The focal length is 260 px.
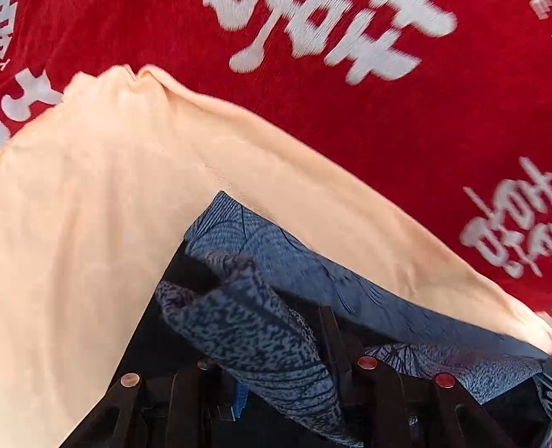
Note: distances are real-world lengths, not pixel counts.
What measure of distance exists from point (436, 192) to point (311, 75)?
15.6 centimetres

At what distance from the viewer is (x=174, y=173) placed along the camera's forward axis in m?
0.199

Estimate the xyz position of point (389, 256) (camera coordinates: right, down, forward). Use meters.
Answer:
(0.115, 0.032, 0.244)

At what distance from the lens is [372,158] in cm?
21.1

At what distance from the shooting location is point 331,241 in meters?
0.227

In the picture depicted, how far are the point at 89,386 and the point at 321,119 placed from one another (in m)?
0.264

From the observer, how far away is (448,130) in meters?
0.172

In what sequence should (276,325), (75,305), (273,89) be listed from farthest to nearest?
(273,89)
(75,305)
(276,325)

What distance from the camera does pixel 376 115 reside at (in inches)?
7.14

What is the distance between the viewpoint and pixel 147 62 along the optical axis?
0.181 meters

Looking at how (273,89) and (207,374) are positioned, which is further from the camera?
(273,89)

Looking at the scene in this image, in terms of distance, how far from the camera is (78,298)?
0.135 meters

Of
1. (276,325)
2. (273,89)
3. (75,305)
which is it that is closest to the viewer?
(276,325)

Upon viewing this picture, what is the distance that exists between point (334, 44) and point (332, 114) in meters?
0.059

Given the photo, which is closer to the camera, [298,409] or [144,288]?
[298,409]

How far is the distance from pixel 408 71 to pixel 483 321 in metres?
0.312

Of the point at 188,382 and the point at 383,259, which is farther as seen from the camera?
the point at 383,259

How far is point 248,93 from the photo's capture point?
0.194 meters

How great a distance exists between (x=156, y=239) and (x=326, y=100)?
16.5 centimetres

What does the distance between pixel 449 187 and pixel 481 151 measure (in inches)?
1.97

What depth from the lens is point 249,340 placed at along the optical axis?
6.2 centimetres

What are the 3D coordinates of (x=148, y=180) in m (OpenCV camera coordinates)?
(-0.103, -0.036, 0.189)

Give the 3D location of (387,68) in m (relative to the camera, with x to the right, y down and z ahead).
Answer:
(0.080, -0.117, 0.154)
